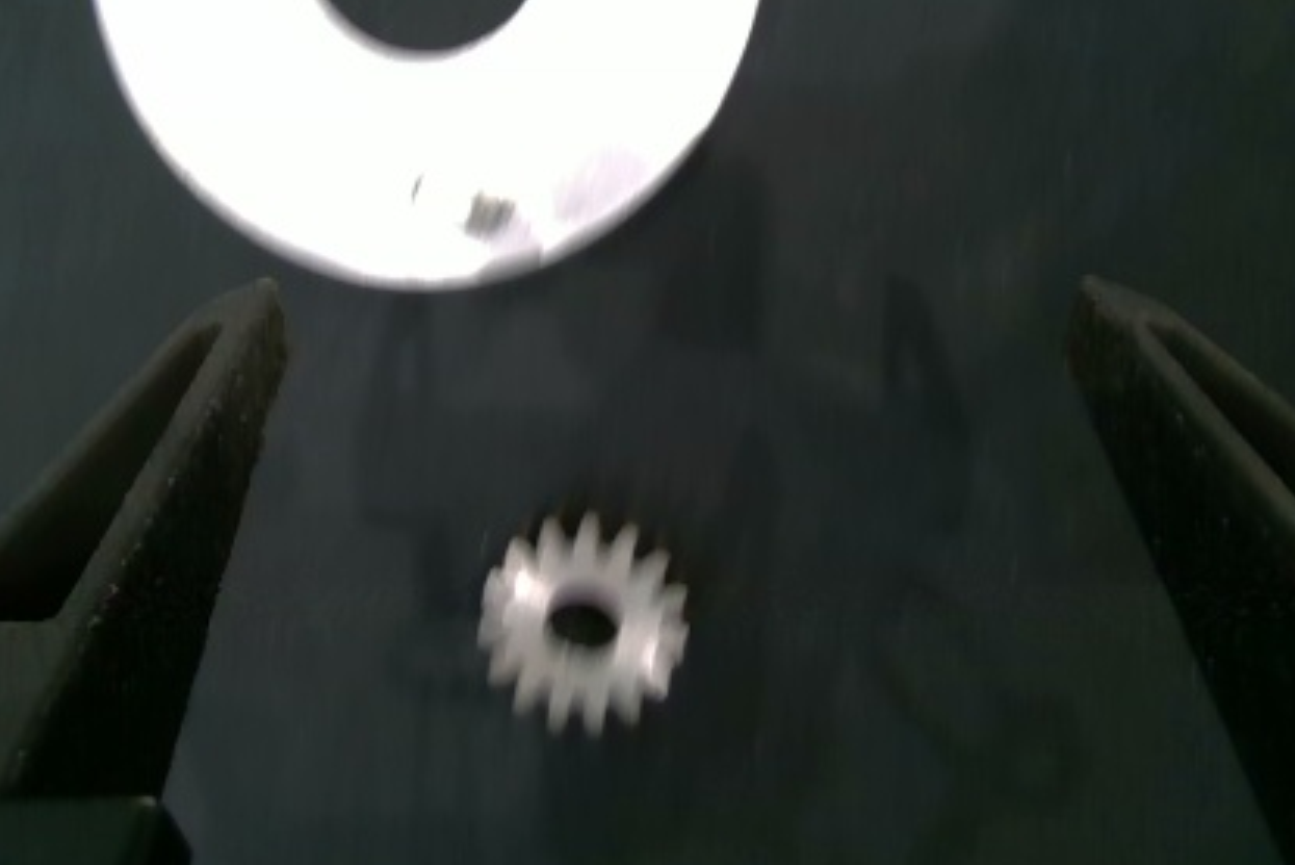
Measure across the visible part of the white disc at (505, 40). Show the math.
Real size: about 12.9 cm
Opposite edges: (107, 40), (747, 40)
Apparent size = 747 - 107 = 640 px
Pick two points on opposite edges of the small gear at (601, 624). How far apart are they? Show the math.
Real size: about 4.2 cm
Opposite edges: (486, 615), (685, 632)
Apparent size = sqrt((685 - 486)^2 + (632 - 615)^2) = 200 px
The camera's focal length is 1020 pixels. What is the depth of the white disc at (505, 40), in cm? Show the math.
Distance from the camera = focal length * real size / apparent size = 1020 * 12.9 / 640 = 20.6 cm
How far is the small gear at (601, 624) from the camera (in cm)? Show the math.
Distance from the camera = focal length * real size / apparent size = 1020 * 4.2 / 200 = 21.4 cm
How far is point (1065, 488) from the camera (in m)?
0.214
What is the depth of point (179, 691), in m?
0.094
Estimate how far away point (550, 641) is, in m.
0.217
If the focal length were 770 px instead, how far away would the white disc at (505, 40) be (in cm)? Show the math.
Distance from the camera = focal length * real size / apparent size = 770 * 12.9 / 640 = 15.5 cm
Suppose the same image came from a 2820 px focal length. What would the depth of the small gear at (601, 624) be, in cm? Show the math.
Distance from the camera = focal length * real size / apparent size = 2820 * 4.2 / 200 = 59.2 cm
